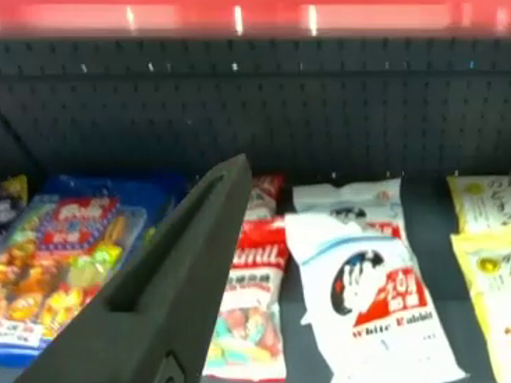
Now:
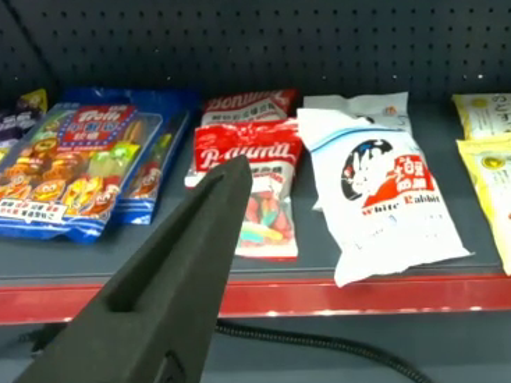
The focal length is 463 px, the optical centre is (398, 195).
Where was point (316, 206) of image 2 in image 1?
[305, 321]
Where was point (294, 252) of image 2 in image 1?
[282, 373]
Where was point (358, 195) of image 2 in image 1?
[349, 311]
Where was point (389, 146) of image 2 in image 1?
[380, 259]
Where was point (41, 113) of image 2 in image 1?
[21, 203]
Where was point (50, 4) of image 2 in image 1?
[29, 97]
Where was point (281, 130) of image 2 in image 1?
[270, 230]
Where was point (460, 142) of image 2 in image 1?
[454, 237]
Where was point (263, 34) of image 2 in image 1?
[251, 122]
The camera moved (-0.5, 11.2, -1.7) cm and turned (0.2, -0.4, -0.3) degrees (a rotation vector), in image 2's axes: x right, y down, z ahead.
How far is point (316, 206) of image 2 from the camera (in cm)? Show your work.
Match in image 1: (305, 321)
Lens distortion: small
With the camera's turn undone = (305, 321) rotated by (-0.2, 0.4, 0.3) degrees = (308, 322)
Disparity in y = 322 - 206 = 116 px
Pixels from centre = 322 - 195 = 127 px
Depth = (focal length * move down - pixels from centre * move ahead) / disparity = (463 * 11.2 - 127 * (-1.7)) / 116 = (5185.6 - (-215.9)) / 116 = 5401.5 / 116 = 46.6 cm
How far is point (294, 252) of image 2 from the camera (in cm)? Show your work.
Match in image 1: (282, 373)
Lens distortion: small
With the camera's turn undone = (282, 373) rotated by (-0.2, 0.4, 0.3) degrees = (284, 374)
Disparity in y = 374 - 252 = 122 px
Pixels from centre = 374 - 195 = 179 px
Depth = (focal length * move down - pixels from centre * move ahead) / disparity = (463 * 11.2 - 179 * (-1.7)) / 122 = (5185.6 - (-304.3)) / 122 = 5489.9 / 122 = 45.0 cm
